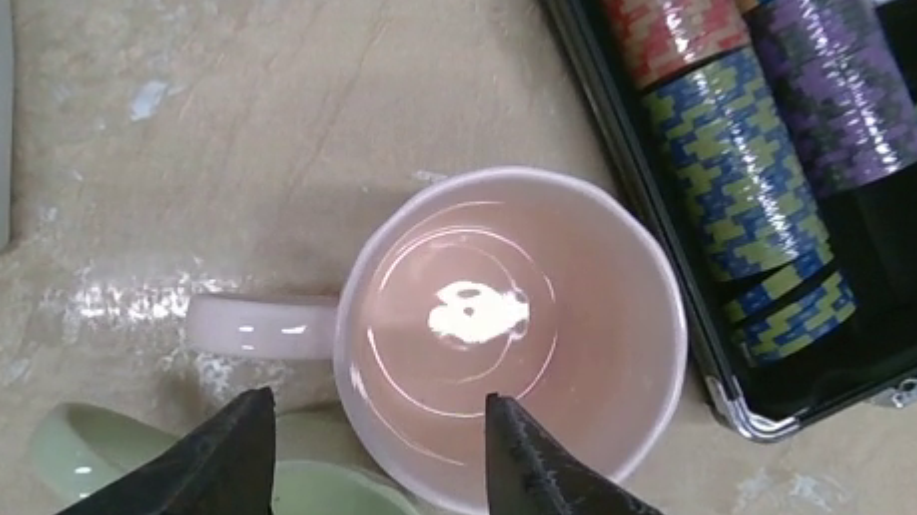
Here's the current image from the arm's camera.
Coming at the handle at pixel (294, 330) from the same side as the pink cup: is that the right or left in the camera image?
=> right
Starting at the pink cup in the picture, which direction, right or left, leads horizontally to the handle?
=> left
